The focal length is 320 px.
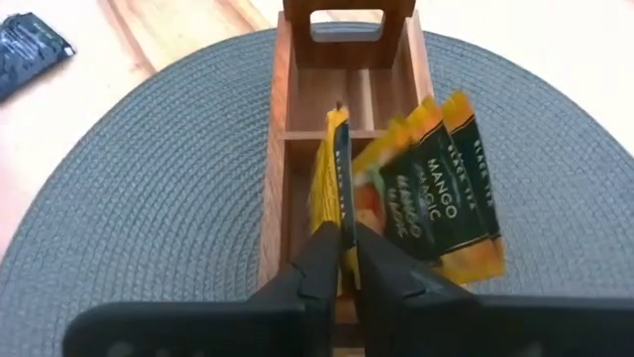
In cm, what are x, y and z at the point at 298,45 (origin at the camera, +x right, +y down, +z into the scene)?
(-0.9, -8.0, 19.0)

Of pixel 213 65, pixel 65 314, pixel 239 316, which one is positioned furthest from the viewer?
pixel 213 65

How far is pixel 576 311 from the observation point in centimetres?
3.5

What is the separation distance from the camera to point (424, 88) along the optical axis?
0.509 ft

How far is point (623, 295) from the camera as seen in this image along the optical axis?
0.159 meters

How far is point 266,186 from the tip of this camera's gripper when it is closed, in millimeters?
45

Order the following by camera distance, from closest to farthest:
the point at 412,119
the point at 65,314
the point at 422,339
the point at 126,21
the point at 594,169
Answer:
the point at 422,339 < the point at 412,119 < the point at 65,314 < the point at 594,169 < the point at 126,21

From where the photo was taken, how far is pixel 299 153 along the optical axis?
0.156 metres

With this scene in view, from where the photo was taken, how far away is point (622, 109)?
206mm

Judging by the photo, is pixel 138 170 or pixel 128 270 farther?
pixel 138 170

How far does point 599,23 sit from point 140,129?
33.9cm

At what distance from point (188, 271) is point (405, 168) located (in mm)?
125

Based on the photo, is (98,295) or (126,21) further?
(126,21)

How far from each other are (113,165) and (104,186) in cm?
1.5

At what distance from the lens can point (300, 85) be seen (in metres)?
0.203

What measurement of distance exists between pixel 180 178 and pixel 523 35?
26.2cm

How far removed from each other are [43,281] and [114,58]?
0.161 m

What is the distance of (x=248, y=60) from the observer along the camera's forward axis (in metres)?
0.230

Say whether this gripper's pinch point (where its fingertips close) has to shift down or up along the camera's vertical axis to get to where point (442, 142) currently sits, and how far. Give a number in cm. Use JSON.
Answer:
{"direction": "up", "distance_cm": 3.2}

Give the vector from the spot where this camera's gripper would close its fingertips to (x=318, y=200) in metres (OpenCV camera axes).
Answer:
(-0.009, -0.011, 0.016)

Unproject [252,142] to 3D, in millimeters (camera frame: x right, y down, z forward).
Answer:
(-39, -24, 203)

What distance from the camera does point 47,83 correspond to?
230 mm

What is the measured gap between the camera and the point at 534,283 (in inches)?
6.40

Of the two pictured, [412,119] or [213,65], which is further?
[213,65]

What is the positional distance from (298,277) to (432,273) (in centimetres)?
2.9

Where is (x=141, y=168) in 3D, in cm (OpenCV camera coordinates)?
(-10.7, -0.8, 19.8)

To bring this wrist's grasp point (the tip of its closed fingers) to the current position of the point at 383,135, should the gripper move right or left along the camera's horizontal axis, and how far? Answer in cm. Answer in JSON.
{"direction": "right", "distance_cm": 1.9}
